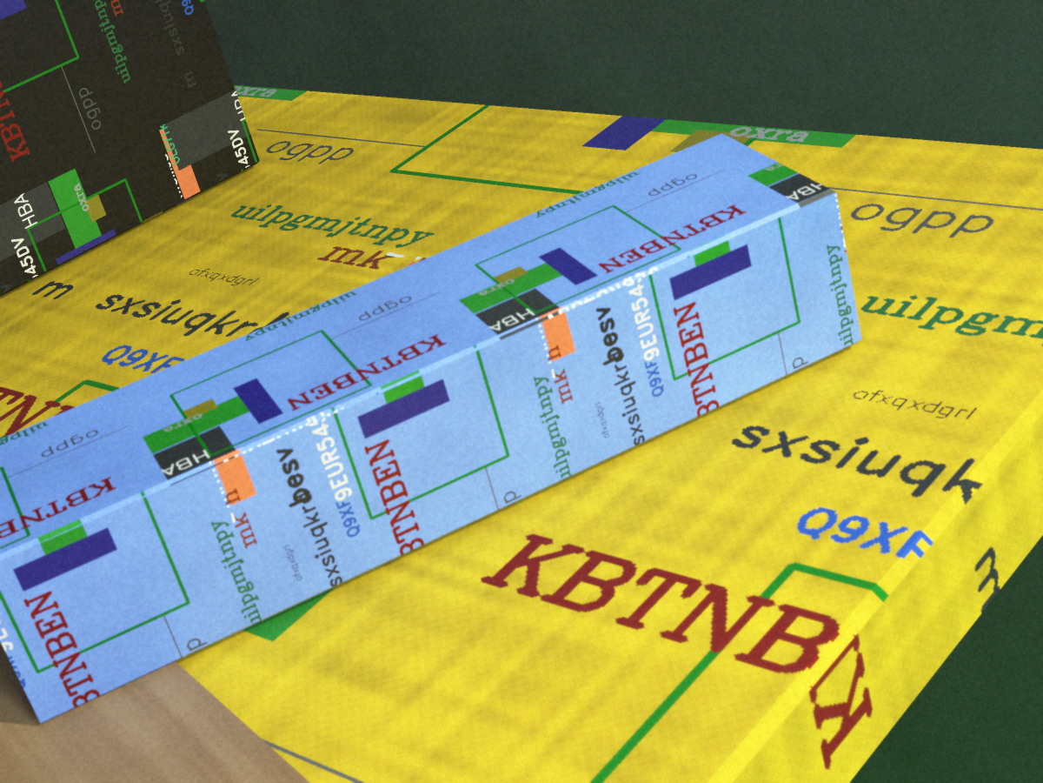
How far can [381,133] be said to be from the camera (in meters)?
0.54

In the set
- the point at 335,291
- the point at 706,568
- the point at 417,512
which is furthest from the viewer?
the point at 335,291

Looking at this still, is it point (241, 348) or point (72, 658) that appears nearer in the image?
point (72, 658)

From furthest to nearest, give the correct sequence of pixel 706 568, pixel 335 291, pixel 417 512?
pixel 335 291 > pixel 417 512 > pixel 706 568

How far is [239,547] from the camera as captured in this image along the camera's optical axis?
329 millimetres

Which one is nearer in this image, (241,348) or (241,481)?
(241,481)

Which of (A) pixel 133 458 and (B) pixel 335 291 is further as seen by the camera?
(B) pixel 335 291

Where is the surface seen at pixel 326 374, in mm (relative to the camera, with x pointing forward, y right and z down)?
(339, -36, -3)

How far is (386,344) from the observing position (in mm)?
343

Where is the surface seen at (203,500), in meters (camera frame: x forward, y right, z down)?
(0.323, -0.056, 0.019)

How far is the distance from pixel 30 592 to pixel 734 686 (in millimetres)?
122

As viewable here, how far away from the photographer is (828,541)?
319mm

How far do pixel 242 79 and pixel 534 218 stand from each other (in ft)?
1.41

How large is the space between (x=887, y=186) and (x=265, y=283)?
15.9 centimetres

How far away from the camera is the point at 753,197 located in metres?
0.36

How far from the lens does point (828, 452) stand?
0.34 metres

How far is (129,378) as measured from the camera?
0.44 m

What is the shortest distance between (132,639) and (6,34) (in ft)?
0.72

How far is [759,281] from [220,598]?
11.9cm

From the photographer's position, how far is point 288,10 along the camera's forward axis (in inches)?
28.82

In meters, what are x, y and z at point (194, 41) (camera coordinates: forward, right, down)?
(0.517, -0.093, -0.099)

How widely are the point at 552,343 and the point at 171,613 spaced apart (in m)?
0.09

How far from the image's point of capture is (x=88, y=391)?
441 mm
